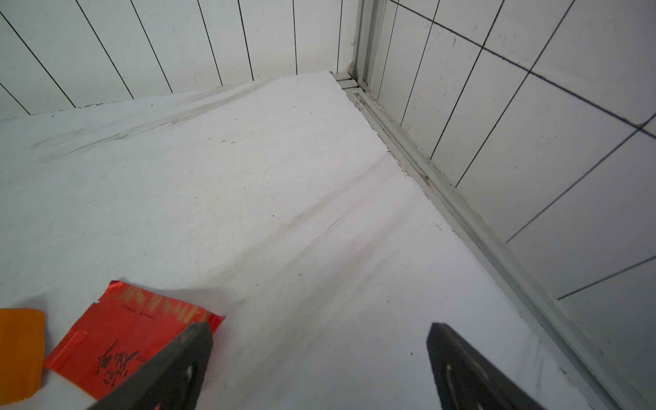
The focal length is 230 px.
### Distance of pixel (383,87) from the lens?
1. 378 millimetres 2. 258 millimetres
1. 378 millimetres

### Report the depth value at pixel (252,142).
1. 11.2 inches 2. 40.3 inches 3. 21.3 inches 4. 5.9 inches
1. 11.2 inches

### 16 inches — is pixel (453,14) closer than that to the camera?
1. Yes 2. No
1. Yes

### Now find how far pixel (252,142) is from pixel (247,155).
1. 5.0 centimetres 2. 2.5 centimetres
2. 2.5 centimetres

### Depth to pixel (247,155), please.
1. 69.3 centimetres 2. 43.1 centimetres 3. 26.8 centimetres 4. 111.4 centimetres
3. 26.8 centimetres

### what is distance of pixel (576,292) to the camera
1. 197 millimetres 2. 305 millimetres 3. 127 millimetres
1. 197 millimetres

